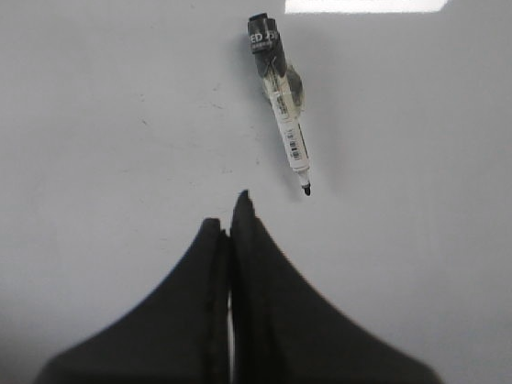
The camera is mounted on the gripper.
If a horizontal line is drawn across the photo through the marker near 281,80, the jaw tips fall below it.
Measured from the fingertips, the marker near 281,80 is 20.7 cm away.
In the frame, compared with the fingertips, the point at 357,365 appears lower.
